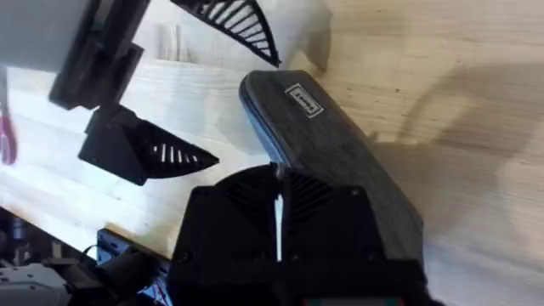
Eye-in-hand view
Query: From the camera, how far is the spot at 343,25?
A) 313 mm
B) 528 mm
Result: A) 313 mm
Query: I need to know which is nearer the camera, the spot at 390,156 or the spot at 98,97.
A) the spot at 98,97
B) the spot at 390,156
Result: A) the spot at 98,97
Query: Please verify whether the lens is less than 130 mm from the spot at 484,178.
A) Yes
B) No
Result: B) No
